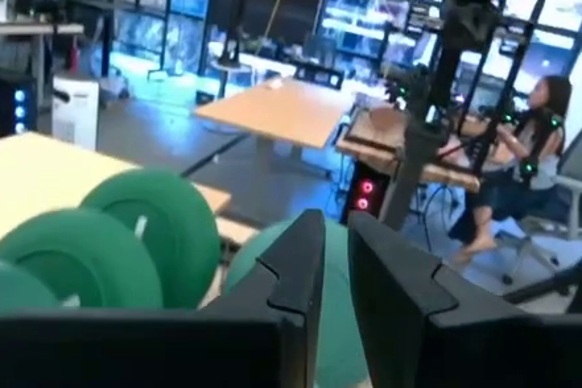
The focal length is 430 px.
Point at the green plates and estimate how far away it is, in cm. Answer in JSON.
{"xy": [161, 226], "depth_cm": 60.2}
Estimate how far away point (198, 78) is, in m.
4.725
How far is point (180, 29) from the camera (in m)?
4.673
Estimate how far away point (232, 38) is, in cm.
398.7
